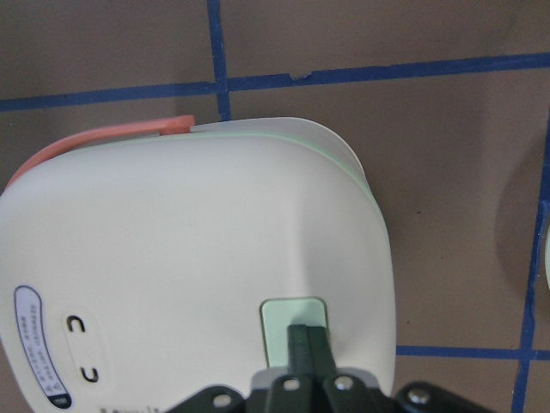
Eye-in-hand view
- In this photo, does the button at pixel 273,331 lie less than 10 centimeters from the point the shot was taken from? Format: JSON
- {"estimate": false}
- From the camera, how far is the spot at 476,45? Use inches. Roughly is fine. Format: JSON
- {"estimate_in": 11}
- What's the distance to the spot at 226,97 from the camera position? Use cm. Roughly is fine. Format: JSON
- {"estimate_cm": 31}
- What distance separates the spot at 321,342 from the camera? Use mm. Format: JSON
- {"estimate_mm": 142}
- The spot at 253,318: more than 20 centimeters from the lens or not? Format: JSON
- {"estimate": false}
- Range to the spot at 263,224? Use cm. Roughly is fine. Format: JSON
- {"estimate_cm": 14}
